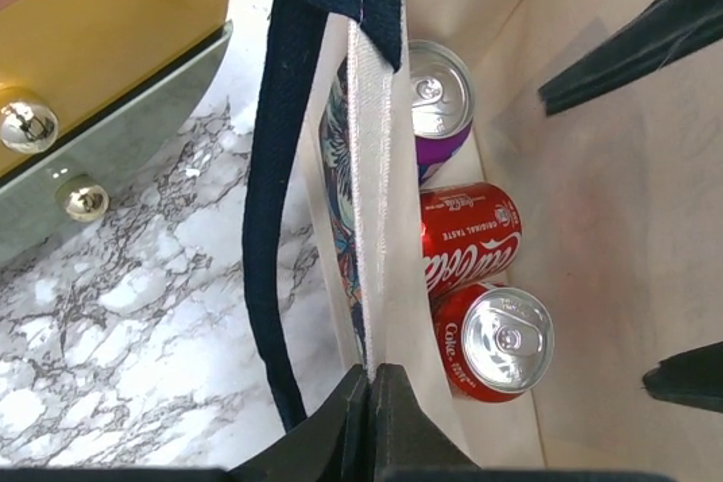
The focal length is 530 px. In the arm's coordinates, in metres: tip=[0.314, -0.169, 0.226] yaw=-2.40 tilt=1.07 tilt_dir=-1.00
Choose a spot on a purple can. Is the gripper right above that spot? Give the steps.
Purple can: at (436, 101)
Going straight down, the gripper lands at: (293, 389)
Error right in the picture ≈ 0.055 m
Error up in the picture ≈ 0.143 m
Picture right, in the arm's axes = (cos(yaw), sin(yaw)) = (cos(-2.40), sin(-2.40)) = (-0.737, -0.675)
Picture up, in the arm's axes = (-sin(yaw), cos(yaw)) = (0.675, -0.737)
Move = error right × picture right + error up × picture up = 0.055 × (-0.737, -0.675) + 0.143 × (0.675, -0.737) = (0.056, -0.143) m
Target = tip + move = (0.314, -0.169) + (0.056, -0.143) = (0.370, -0.312) m
Distance to move = √(0.056² + (-0.143)²) = 0.154 m
Lined up (within 0.02 m)? 0.154 ≥ 0.02, so no
